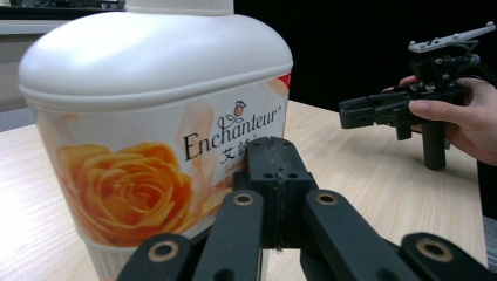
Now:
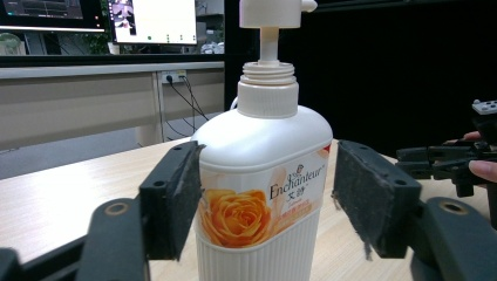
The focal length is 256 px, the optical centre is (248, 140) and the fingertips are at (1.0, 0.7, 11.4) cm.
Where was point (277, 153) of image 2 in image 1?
[190, 75]
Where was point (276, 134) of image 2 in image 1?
[191, 39]
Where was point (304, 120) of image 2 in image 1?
[243, 25]
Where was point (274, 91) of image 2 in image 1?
out of view
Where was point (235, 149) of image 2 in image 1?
[99, 62]
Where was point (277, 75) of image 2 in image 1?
out of view
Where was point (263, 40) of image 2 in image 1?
out of view
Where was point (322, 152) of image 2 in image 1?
[277, 85]
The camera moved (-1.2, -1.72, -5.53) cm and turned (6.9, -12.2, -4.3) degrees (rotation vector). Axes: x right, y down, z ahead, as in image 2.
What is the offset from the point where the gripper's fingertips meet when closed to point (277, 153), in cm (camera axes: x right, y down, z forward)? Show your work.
In image 1: (190, 75)
Lens distortion: small
Corrected for the turn = (190, 75) rotated by (-6.9, 12.2, 4.3) degrees = (250, 106)
Parallax in y = 106 - 153 = -47 px
Pixels from centre = 106 - 140 = -34 px
Depth = (focal length * move down - pixels from centre * move ahead) / parallax = (256 * (-1.72) - (-34) * (-5.53)) / (-47) = (-440.32 - 188.02) / (-47) = -628.34 / (-47) = 13.4 cm
Right of the camera = (x - centre x) * depth / focal length = (277 - 248) * 13.4 / 256 = 1.5 cm
Down from the camera = (y - centre y) * depth / focal length = (153 - 140) * 13.4 / 256 = 0.7 cm
From the fingertips = (right, down, depth) - fingertips = (1.5, 0.7, 13.4) - (1.0, 0.7, 11.4) = (0.5, 0.0, 2.0) cm
Between the fingers? no
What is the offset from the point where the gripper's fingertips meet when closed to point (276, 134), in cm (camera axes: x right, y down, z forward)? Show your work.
In image 1: (191, 39)
Lens distortion: small
Corrected for the turn = (191, 39) rotated by (-6.9, 12.2, 4.3) degrees = (254, 73)
Parallax in y = 73 - 134 = -61 px
Pixels from centre = 73 - 140 = -67 px
Depth = (focal length * move down - pixels from centre * move ahead) / parallax = (256 * (-1.72) - (-67) * (-5.53)) / (-61) = (-440.32 - 370.51) / (-61) = -810.83 / (-61) = 13.3 cm
Right of the camera = (x - centre x) * depth / focal length = (276 - 248) * 13.3 / 256 = 1.5 cm
Down from the camera = (y - centre y) * depth / focal length = (134 - 140) * 13.3 / 256 = -0.3 cm
From the fingertips = (right, down, depth) - fingertips = (1.5, -0.3, 13.3) - (1.0, 0.7, 11.4) = (0.5, -1.0, 1.9) cm
Between the fingers? no
